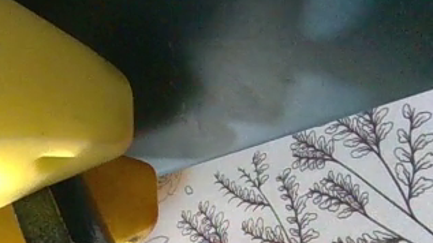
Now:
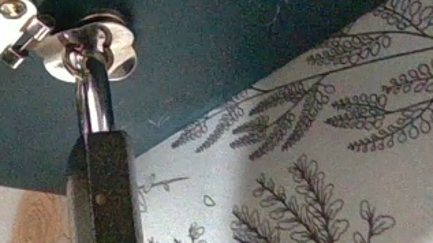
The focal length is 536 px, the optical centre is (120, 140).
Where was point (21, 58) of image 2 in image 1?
out of view
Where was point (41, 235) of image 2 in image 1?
hidden
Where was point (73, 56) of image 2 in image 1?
out of view
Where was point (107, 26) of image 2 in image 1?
out of view
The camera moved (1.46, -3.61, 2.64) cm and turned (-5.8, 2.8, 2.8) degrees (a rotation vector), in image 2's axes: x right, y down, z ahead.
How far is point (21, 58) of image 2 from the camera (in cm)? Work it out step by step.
Match in image 1: out of view, so can't triangulate
Depth by eye ≈ 10.1 cm
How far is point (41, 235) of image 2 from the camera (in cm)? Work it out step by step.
Match in image 1: hidden, so can't triangulate
Depth by eye ≈ 20.3 cm
